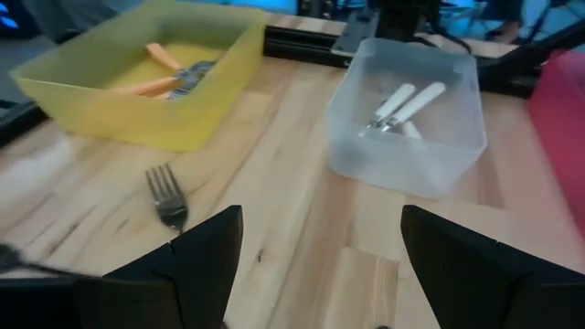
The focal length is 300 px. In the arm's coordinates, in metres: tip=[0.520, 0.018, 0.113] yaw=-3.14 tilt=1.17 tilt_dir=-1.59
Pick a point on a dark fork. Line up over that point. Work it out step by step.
Dark fork: at (165, 190)
Where the gripper would land: below the image
Offset right in the image ≈ -0.125 m
Offset up in the image ≈ 0.115 m
Image right, in the arm's axes = (cos(yaw), sin(yaw)) = (cos(-3.14), sin(-3.14)) = (-1.000, -0.002)
Image up, in the arm's axes = (-sin(yaw), cos(yaw)) = (0.002, -1.000)
Move = offset right × image right + offset up × image up = -0.125 × (-1.000, -0.002) + 0.115 × (0.002, -1.000) = (0.125, -0.115) m
Target = tip + move = (0.520, 0.018) + (0.125, -0.115) = (0.645, -0.097) m
Length of the move = √(0.125² + (-0.115)²) = 0.170 m
Lined up to begin with (within 0.02 m)? 0.170 ≥ 0.02, so no
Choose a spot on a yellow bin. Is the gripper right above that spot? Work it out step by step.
Yellow bin: at (102, 62)
Where the gripper would land: below the image
Offset right in the image ≈ -0.254 m
Offset up in the image ≈ 0.296 m
Image right, in the arm's axes = (cos(yaw), sin(yaw)) = (cos(-3.14), sin(-3.14)) = (-1.000, -0.002)
Image up, in the arm's axes = (-sin(yaw), cos(yaw)) = (0.002, -1.000)
Move = offset right × image right + offset up × image up = -0.254 × (-1.000, -0.002) + 0.296 × (0.002, -1.000) = (0.255, -0.295) m
Target = tip + move = (0.520, 0.018) + (0.255, -0.295) = (0.775, -0.277) m
Length of the move = √(0.255² + (-0.295)²) = 0.390 m
Lined up (within 0.02 m)? 0.390 ≥ 0.02, so no
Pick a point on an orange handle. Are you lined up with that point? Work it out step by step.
Orange handle: at (159, 53)
Where the gripper would land: below the image
Offset right in the image ≈ -0.205 m
Offset up in the image ≈ 0.358 m
Image right, in the arm's axes = (cos(yaw), sin(yaw)) = (cos(-3.14), sin(-3.14)) = (-1.000, -0.002)
Image up, in the arm's axes = (-sin(yaw), cos(yaw)) = (0.002, -1.000)
Move = offset right × image right + offset up × image up = -0.205 × (-1.000, -0.002) + 0.358 × (0.002, -1.000) = (0.206, -0.358) m
Target = tip + move = (0.520, 0.018) + (0.206, -0.358) = (0.726, -0.340) m
Length of the move = √(0.206² + (-0.358)²) = 0.413 m
Lined up (within 0.02 m)? 0.413 ≥ 0.02, so no
